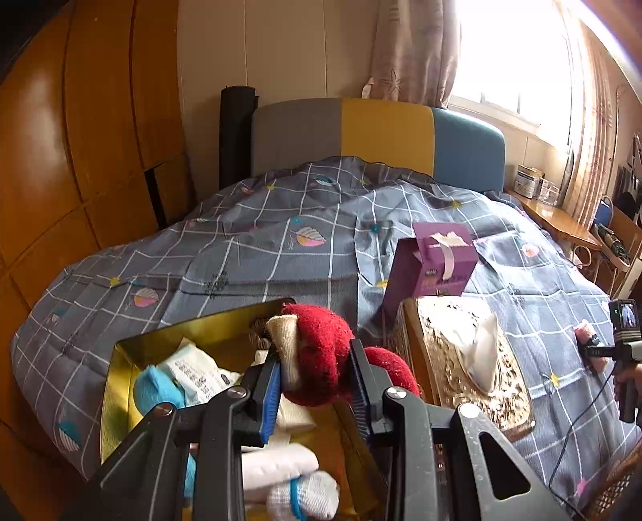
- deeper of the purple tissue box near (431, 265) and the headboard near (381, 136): headboard
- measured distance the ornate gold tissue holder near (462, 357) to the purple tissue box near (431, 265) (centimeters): 12.0
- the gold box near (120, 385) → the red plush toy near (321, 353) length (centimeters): 31.7
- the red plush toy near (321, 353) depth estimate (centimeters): 9.6
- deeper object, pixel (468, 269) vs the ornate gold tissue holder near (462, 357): pixel (468, 269)
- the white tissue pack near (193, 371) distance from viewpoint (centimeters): 24.2
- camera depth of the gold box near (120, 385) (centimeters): 23.1
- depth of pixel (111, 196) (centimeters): 67.7
